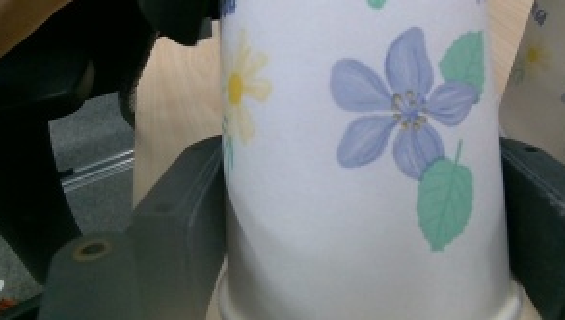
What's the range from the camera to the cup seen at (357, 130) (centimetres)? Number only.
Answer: 5.8
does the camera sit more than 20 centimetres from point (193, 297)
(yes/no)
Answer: No.
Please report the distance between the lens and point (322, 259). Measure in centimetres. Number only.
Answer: 6.0
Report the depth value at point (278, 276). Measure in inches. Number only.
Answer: 2.5
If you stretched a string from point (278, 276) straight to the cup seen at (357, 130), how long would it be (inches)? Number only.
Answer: 1.0
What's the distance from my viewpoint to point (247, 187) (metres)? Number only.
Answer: 0.068
